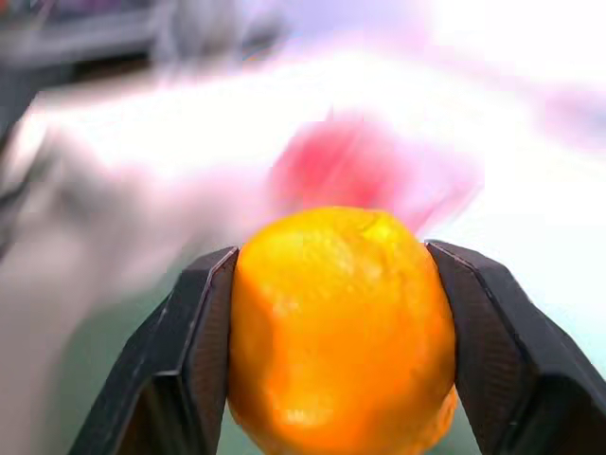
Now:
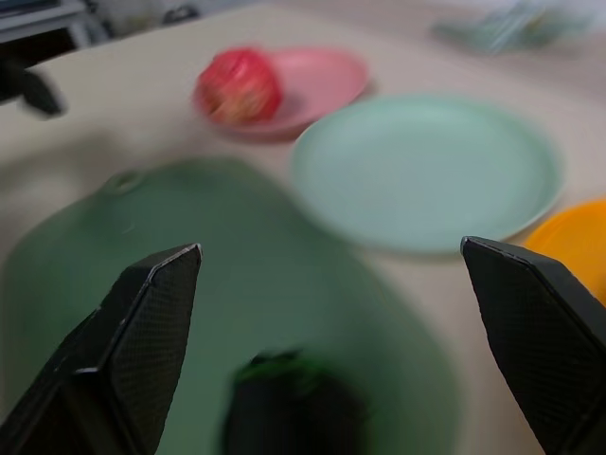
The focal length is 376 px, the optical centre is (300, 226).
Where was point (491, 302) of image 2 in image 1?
on the gripper
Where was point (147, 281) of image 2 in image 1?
on the gripper
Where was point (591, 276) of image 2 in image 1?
out of view
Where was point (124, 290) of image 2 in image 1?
on the gripper
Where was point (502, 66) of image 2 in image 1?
out of view
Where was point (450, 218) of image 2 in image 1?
out of view
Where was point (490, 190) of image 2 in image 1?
out of view
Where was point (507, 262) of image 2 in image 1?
on the gripper
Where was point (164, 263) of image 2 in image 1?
on the gripper
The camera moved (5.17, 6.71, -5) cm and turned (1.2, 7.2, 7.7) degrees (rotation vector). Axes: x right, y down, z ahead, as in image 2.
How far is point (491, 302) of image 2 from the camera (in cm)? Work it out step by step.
In image 1: it moves with the camera, so can't triangulate
Depth ≈ 8.6 cm
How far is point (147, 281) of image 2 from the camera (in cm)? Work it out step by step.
In image 1: it moves with the camera, so can't triangulate
Depth ≈ 6.9 cm
